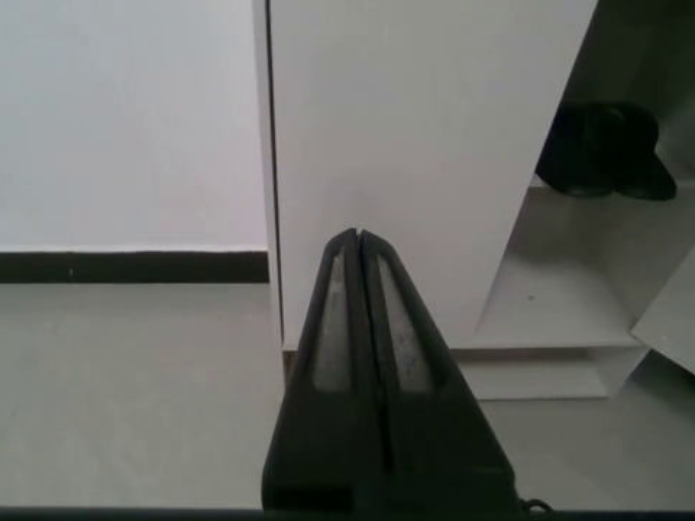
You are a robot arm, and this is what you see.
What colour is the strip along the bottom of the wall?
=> Black or very dark
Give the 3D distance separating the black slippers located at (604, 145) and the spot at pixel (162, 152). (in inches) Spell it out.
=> twenty-three inches
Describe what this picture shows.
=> A dark two-fingered gripper points towards a white cabinet whose open part holds dark footwear on a shelf, with a pale wall and floor to the left.
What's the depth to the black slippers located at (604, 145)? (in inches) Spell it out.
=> twenty-three inches
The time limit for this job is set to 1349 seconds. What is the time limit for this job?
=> The time limit is 1349 seconds.
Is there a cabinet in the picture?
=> Yes, there is a cabinet in the picture.
